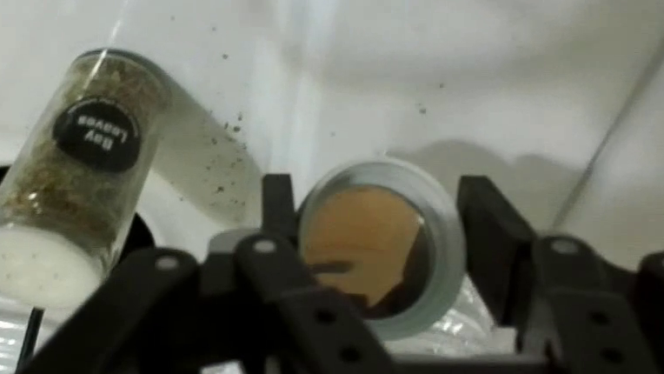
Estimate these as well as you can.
Query: Which is farther away in this picture, the lid at pixel 388,251 or the point at 202,150?
Result: the point at 202,150
Query: How far do you reckon the point at 79,94 is from the lid at pixel 388,251? No need to be exact.
Result: 5 inches
Query: Need depth of the point at 455,163 from the camera. No need to be exact.
Result: 9 inches
Query: Do you think the point at 24,349 or the point at 515,190 is closer to the camera?
Result: the point at 515,190
Query: How far off is the point at 79,94 from whoever took this picture? No need to be exact.
Result: 8 inches
Query: Check if the point at 186,194 is closer to camera than the point at 214,3.
Result: no
Query: What's the length of the vector from the point at 186,194 to the point at 214,3? No need to be exact.
Result: 4 inches
Query: I'm wondering how far the point at 515,190 is from the point at 24,349. No need to be exact.
Result: 11 inches
